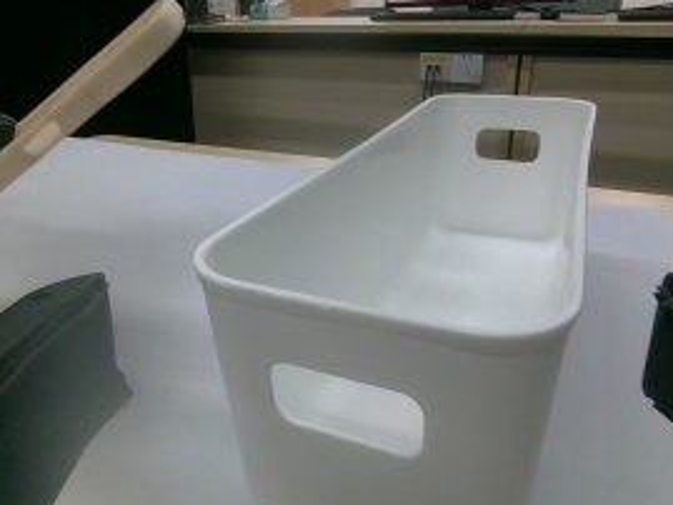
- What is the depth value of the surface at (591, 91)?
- 1.392 m
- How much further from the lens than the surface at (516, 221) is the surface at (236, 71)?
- 1.390 m
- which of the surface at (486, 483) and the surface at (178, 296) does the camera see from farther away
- the surface at (178, 296)
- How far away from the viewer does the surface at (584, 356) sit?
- 0.263 m
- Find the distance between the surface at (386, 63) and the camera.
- 1.555 m
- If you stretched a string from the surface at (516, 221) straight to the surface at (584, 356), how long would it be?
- 0.126 m
